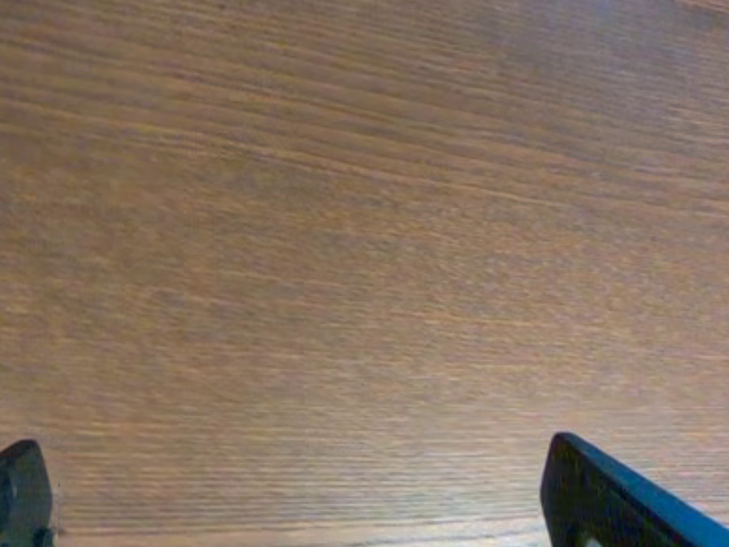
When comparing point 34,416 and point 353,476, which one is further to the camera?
point 353,476

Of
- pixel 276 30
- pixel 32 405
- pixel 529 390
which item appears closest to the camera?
pixel 32 405

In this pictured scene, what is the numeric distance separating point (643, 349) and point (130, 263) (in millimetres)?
227

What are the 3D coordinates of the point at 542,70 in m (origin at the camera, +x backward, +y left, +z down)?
(-0.277, -0.078, -0.091)

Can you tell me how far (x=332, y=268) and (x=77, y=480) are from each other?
0.123 m

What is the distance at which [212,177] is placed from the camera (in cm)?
22.9

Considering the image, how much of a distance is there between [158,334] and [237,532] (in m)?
0.081

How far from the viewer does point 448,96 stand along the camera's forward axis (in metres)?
0.262

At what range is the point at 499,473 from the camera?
0.870ft

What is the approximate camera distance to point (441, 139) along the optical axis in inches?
10.25

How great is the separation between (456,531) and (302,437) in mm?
77

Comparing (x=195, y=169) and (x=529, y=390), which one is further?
(x=529, y=390)

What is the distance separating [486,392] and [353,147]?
0.383ft

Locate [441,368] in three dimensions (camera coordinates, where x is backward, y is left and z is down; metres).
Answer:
(-0.258, -0.031, 0.039)

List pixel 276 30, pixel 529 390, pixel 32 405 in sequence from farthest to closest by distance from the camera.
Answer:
pixel 529 390 → pixel 276 30 → pixel 32 405

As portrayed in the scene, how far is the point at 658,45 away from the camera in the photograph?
0.297m

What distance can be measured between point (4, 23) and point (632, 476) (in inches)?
9.32

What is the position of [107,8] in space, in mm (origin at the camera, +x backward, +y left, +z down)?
(-217, 97, -100)

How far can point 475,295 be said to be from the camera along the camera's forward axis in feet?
0.864

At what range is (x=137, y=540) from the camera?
0.713ft

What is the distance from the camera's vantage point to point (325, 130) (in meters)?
0.244

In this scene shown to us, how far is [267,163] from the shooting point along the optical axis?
0.774 feet

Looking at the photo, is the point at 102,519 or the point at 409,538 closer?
the point at 102,519
